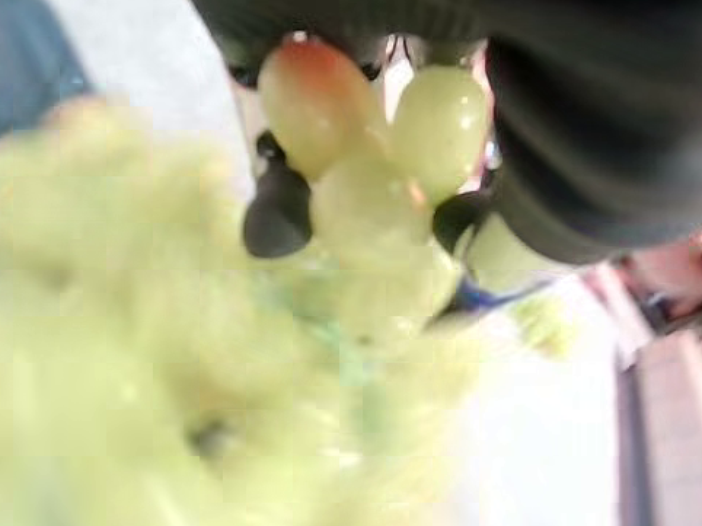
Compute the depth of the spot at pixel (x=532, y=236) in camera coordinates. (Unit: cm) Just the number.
7.5
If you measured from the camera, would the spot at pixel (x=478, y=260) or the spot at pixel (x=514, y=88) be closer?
spot at pixel (x=514, y=88)
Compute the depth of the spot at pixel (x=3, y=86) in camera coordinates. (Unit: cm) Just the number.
27.7
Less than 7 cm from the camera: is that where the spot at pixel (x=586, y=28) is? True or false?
true
